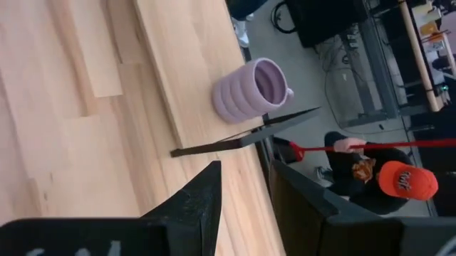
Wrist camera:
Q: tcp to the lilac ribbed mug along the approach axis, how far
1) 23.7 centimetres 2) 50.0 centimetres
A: 1
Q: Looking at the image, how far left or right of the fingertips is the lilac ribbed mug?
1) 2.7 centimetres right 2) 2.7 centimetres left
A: 1
